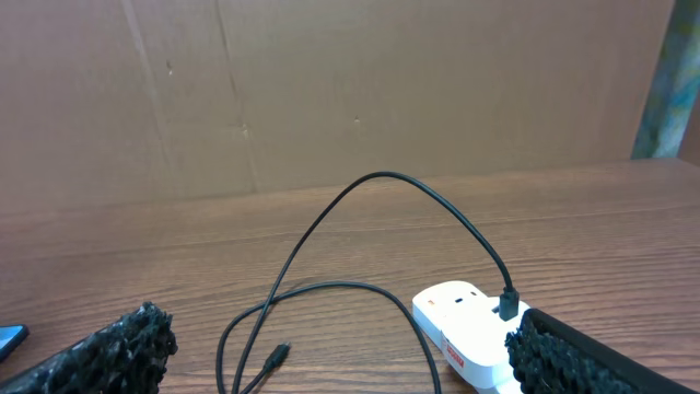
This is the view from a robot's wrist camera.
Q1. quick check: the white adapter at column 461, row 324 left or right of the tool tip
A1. Right.

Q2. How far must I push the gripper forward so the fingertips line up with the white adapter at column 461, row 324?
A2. Roughly 12.6 cm.

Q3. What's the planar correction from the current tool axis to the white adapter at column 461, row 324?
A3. 8.3 cm to the right, 12.3 cm down.

